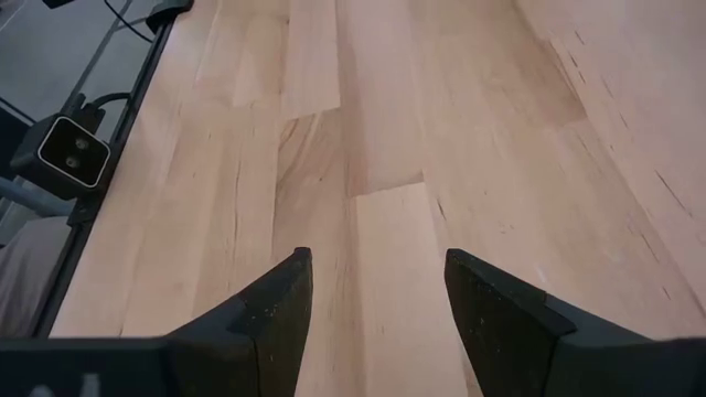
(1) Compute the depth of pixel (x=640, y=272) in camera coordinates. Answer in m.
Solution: roughly 0.149 metres
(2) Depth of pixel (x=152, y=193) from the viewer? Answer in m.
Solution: roughly 0.262 metres
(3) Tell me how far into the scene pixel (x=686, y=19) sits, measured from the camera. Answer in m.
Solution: roughly 0.210 metres
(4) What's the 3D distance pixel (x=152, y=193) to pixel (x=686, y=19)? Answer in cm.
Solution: roughly 36.2 centimetres
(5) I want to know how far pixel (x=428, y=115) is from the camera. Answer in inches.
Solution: roughly 9.0 inches
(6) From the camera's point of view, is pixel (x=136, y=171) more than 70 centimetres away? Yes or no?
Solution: no
